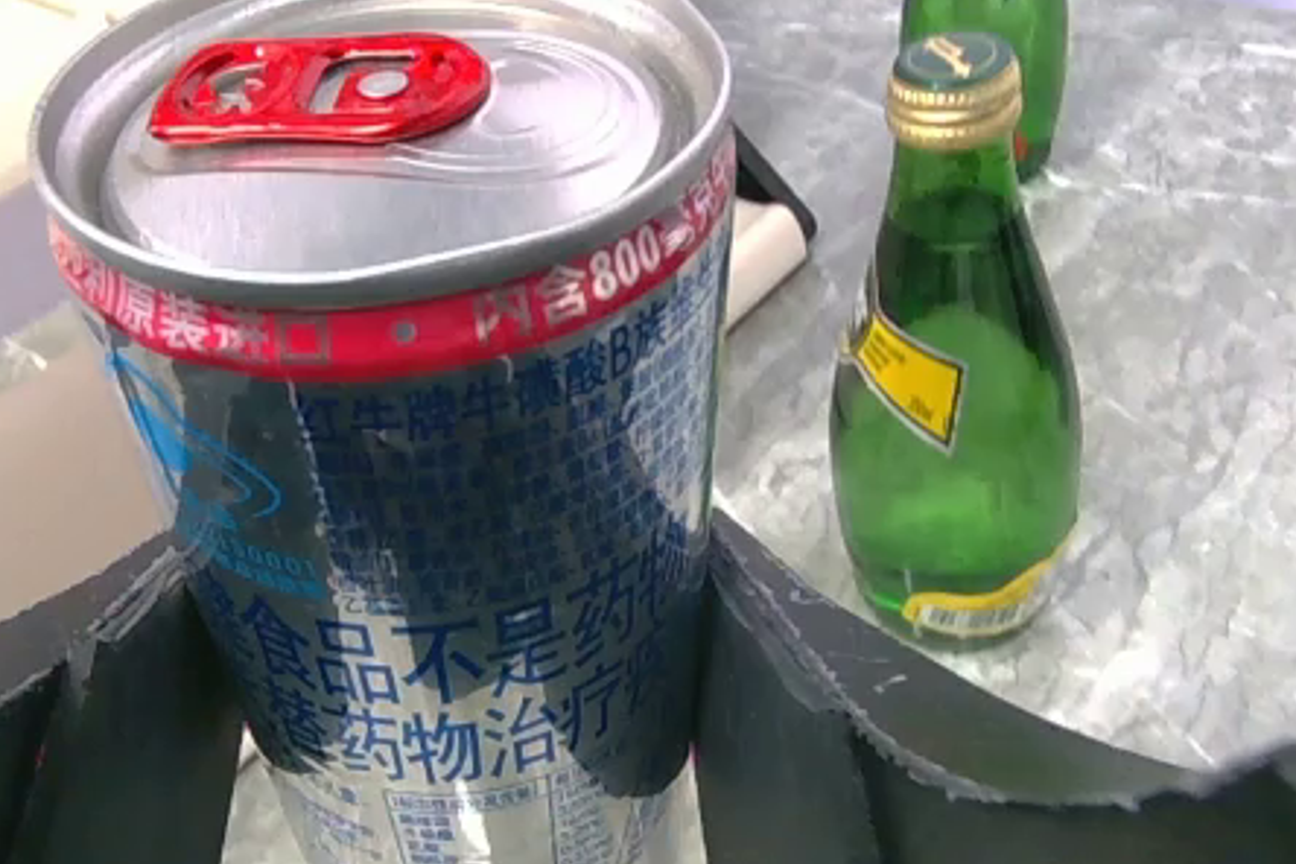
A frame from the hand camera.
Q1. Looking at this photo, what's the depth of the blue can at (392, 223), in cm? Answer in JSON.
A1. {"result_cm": 7.5}

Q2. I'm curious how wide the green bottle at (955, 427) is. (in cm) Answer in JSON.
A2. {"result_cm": 5.3}

